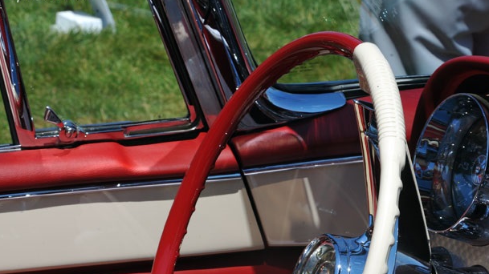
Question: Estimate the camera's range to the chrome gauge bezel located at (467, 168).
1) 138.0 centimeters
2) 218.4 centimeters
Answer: 1

